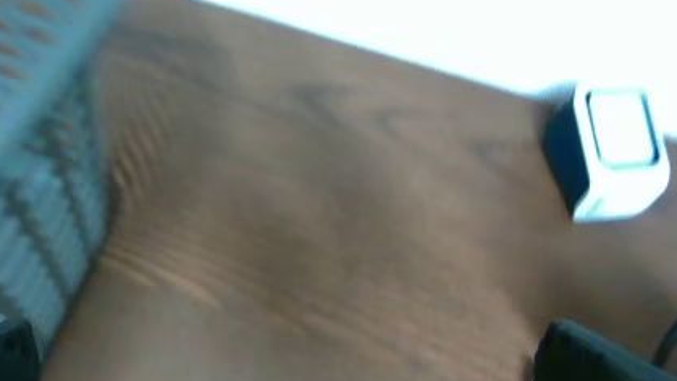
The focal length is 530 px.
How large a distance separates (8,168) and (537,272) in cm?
47.4

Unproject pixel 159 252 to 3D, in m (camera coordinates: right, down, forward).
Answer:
(-0.161, 0.056, 0.460)

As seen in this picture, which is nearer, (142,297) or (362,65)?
(142,297)

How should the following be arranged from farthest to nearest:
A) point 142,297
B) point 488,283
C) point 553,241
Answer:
1. point 553,241
2. point 488,283
3. point 142,297

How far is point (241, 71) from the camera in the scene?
0.58 meters

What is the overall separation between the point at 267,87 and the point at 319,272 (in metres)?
0.22

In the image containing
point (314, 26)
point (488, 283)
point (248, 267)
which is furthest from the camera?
point (314, 26)

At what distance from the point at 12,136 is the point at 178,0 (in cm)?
48.1

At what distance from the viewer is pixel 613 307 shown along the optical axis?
0.53 m

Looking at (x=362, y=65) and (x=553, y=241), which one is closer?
(x=553, y=241)

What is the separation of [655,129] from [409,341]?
1.064 ft

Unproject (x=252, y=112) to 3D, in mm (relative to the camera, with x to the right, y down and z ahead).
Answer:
(-92, -84, 553)

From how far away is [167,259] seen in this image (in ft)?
1.50

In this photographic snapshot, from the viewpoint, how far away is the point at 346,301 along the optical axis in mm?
476

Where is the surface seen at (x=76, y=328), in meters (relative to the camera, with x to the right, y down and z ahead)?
(-0.215, 0.114, 0.415)

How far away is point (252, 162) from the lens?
20.63 inches

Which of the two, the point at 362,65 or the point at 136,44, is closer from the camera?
the point at 136,44

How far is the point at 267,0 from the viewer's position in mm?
611

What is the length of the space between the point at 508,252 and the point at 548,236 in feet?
0.17

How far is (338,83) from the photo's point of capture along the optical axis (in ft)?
1.96

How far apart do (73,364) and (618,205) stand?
52.7cm

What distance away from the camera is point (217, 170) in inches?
20.14

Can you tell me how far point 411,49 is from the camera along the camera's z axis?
2.067 feet
